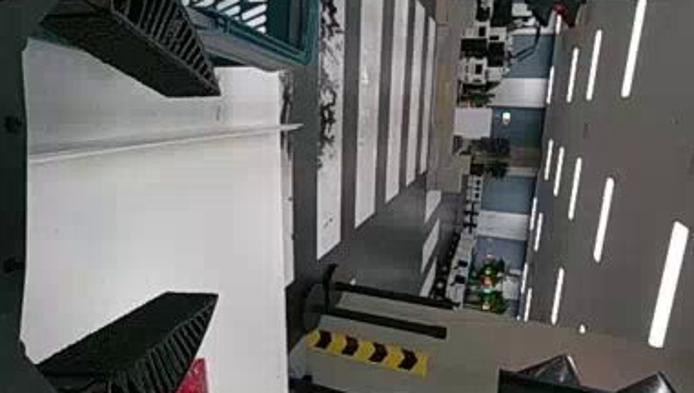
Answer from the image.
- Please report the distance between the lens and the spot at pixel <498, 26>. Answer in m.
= 8.75
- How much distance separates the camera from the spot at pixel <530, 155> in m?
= 13.19
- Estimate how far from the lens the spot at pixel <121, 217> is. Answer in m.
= 0.36
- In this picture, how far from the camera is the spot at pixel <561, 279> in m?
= 7.88
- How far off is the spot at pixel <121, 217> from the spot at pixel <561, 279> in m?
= 8.96
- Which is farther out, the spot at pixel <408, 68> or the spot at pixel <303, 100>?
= spot at pixel <408, 68>
